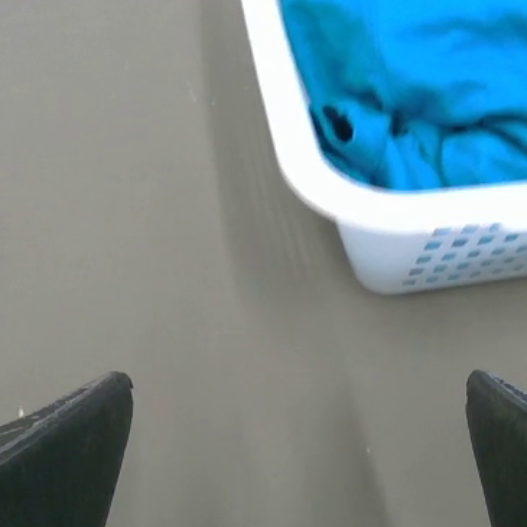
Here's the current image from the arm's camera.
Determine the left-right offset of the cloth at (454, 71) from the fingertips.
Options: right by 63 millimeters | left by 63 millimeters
right by 63 millimeters
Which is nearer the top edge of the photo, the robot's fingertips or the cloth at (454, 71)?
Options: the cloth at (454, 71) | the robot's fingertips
the cloth at (454, 71)
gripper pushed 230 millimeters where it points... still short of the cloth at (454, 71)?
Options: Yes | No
No
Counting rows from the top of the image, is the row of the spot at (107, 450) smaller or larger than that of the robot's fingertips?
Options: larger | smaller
larger
